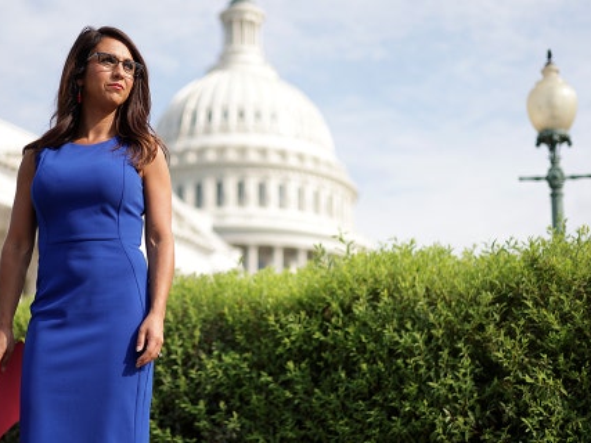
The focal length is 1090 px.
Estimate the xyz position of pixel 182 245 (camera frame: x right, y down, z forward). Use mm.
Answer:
(-7102, 1516, 67874)

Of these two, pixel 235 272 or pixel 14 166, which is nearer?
pixel 235 272

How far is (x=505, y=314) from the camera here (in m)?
12.0

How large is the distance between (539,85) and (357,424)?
5960 millimetres

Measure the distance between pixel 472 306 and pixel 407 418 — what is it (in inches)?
55.2

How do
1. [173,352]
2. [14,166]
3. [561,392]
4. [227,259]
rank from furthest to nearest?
1. [227,259]
2. [14,166]
3. [173,352]
4. [561,392]

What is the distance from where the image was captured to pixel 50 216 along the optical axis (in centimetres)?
495

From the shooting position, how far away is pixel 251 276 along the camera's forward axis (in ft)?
48.6

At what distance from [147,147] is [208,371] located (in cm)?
849

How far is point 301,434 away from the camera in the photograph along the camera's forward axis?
12461 millimetres

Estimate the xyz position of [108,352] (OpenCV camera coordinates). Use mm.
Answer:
(-816, 571, 4722)

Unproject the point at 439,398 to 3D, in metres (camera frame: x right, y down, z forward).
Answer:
(1.52, 1.86, 11.58)

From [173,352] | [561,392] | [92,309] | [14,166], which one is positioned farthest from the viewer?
[14,166]

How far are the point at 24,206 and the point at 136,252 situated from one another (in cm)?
66

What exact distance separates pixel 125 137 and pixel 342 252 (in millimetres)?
9143

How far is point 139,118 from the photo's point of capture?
5.28 metres

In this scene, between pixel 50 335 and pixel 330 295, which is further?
pixel 330 295

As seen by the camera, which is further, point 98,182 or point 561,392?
point 561,392

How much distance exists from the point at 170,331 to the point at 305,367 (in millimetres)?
2231

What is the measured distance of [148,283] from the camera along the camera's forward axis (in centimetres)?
496

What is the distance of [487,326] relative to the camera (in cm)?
1152

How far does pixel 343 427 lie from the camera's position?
1201 centimetres

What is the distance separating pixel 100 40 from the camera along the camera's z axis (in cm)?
526
